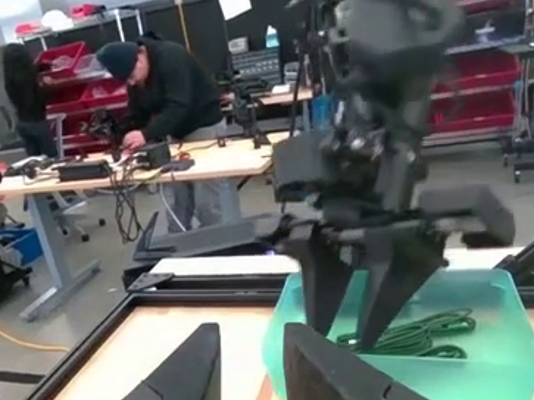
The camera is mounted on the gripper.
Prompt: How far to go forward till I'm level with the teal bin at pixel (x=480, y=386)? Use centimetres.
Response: 26.2

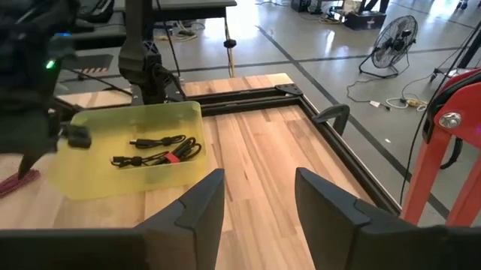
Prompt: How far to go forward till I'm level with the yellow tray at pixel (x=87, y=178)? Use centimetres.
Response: 23.4

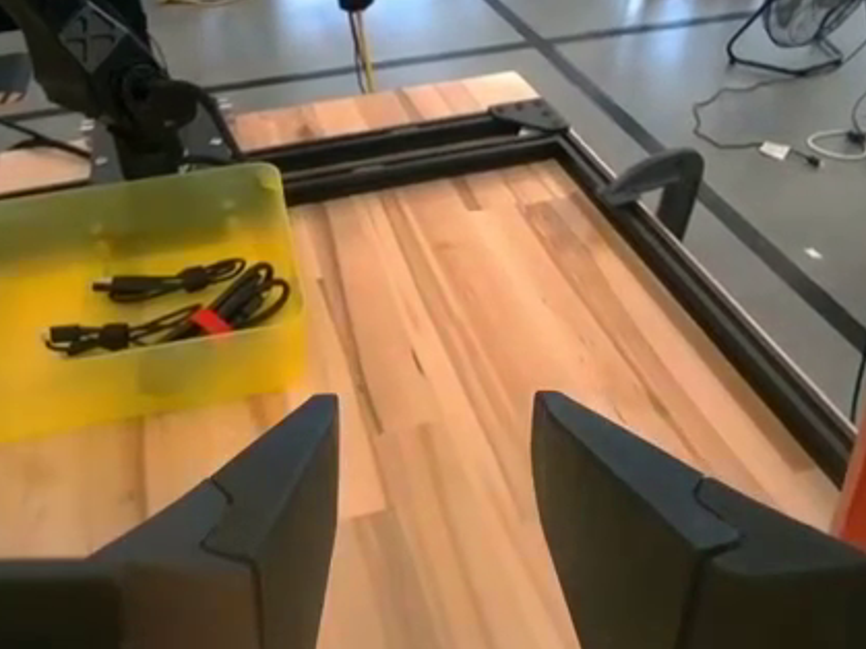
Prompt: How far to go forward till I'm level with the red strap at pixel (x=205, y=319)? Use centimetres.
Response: 32.8

